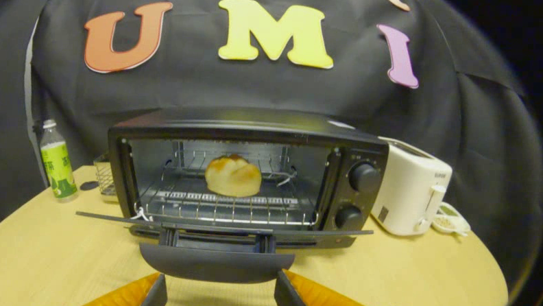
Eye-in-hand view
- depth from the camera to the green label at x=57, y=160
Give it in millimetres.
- 273 mm or so.
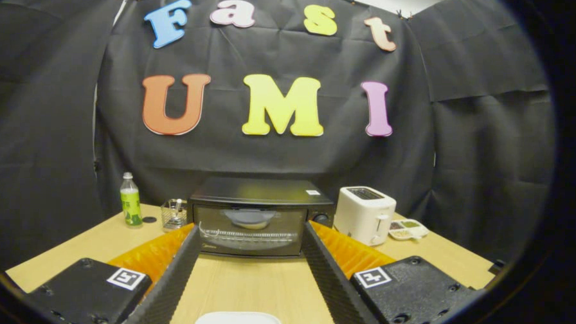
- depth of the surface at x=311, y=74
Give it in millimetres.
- 860 mm or so.
